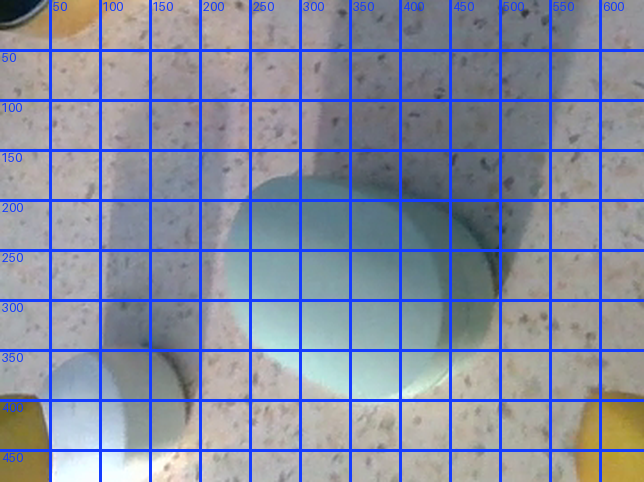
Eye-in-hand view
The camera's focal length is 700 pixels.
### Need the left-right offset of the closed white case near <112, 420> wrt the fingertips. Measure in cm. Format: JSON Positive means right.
{"right_cm": -5.4}

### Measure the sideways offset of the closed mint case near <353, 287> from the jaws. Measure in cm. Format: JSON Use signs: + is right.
{"right_cm": 0.8}

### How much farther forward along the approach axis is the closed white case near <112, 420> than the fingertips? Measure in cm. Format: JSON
{"result_cm": 7.4}

